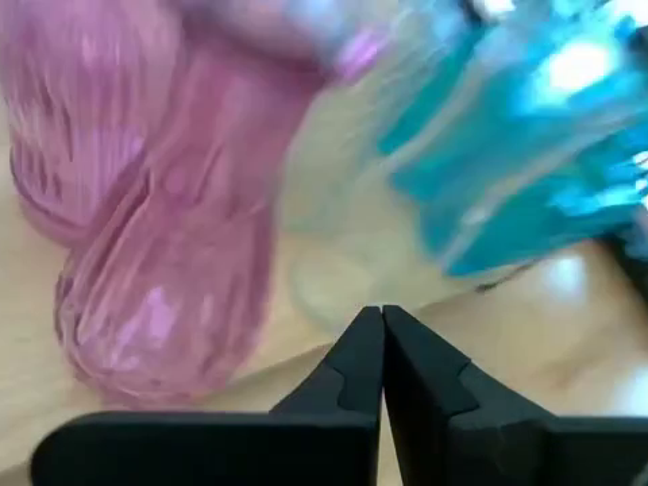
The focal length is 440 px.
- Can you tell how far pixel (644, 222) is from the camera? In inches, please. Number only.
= 17.6
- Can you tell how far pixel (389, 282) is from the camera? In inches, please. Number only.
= 9.2
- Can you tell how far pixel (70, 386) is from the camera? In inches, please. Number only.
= 6.0
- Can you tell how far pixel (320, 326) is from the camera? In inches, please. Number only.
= 8.0
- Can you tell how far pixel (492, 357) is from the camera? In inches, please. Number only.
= 11.8
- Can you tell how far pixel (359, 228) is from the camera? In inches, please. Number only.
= 9.6
